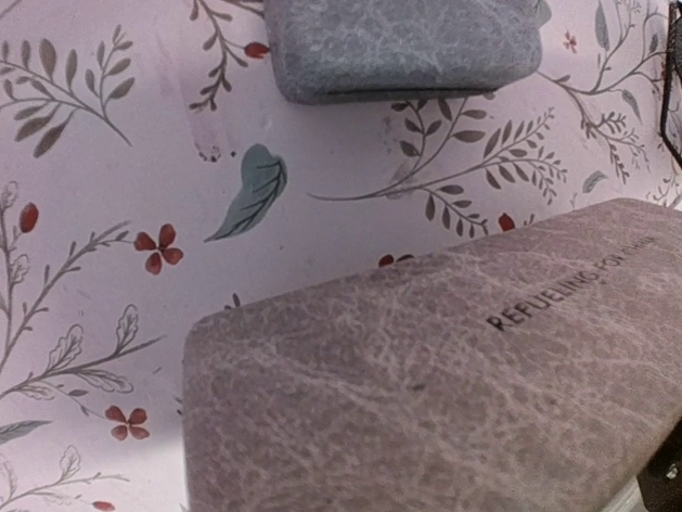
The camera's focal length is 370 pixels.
Prompt: What is the depth value of the spot at pixel (x=208, y=162)?
A: 17.5 centimetres B: 34.9 centimetres C: 8.7 centimetres D: 69.9 centimetres
Response: C

Prompt: The spot at pixel (x=610, y=55) is how far from the camera?
A: 27.9 centimetres B: 13.5 centimetres
Response: B

Prompt: Quick sanity check: the spot at pixel (x=600, y=142) more than 34 centimetres out from the camera?
A: No B: Yes
Response: A

